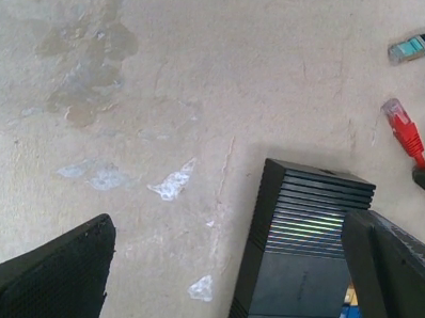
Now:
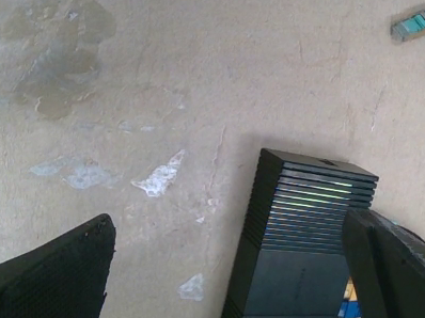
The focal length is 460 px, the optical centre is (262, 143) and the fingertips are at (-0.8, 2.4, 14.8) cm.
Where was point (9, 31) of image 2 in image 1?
[45, 48]
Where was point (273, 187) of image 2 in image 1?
[276, 193]
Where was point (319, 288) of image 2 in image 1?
[321, 291]
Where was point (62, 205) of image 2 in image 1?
[85, 204]
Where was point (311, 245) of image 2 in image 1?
[313, 249]
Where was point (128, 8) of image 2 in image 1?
[149, 29]
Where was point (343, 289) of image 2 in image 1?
[344, 293]
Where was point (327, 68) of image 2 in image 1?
[329, 86]
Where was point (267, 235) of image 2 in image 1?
[271, 237]
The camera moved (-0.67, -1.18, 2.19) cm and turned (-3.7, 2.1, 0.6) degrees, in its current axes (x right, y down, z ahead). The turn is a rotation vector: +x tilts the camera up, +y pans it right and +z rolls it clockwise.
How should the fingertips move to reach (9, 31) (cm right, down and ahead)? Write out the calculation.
Match in image 1: (45, 48)
Lens distortion: small
Corrected for the turn = (45, 48) rotated by (3.7, -2.1, -0.6) degrees = (19, 17)
Disparity in y = 17 − 31 = -14 px
Pixels from centre = 17 − 143 = -126 px
Depth = (focal length × move down − pixels from centre × move ahead) / disparity = (460 × (-1.18) − (-126) × 2.19) / (-14) = (-542.8 − (-275.94)) / (-14) = -266.86 / (-14) = 19.1 cm
Right of the camera = (x − centre x) × depth / focal length = (9 − 262) × 19.1 / 460 = -10.5 cm
Down from the camera = (y − centre y) × depth / focal length = (31 − 143) × 19.1 / 460 = -4.7 cm
From the fingertips = (right, down, depth) − fingertips = (-10.5, -4.7, 19.1) − (-0.8, 2.4, 14.8) = (-9.7, -7.1, 4.3) cm
Would closing now pinch that exact spot? no
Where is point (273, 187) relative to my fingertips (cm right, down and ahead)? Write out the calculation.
Match in image 1: (276, 193)
Lens distortion: small
Corrected for the turn = (276, 193) rotated by (3.7, -2.1, -0.6) degrees = (259, 163)
Disparity in y = 163 − 187 = -24 px
Pixels from centre = 163 − 143 = 20 px
Depth = (focal length × move down − pixels from centre × move ahead) / disparity = (460 × (-1.18) − 20 × 2.19) / (-24) = (-542.8 − 43.8) / (-24) = -586.6 / (-24) = 24.4 cm
Right of the camera = (x − centre x) × depth / focal length = (273 − 262) × 24.4 / 460 = 0.6 cm
Down from the camera = (y − centre y) × depth / focal length = (187 − 143) × 24.4 / 460 = 2.3 cm
From the fingertips = (right, down, depth) − fingertips = (0.6, 2.3, 24.4) − (-0.8, 2.4, 14.8) = (1.4, -0.1, 9.6) cm
Would closing now pinch that exact spot? no
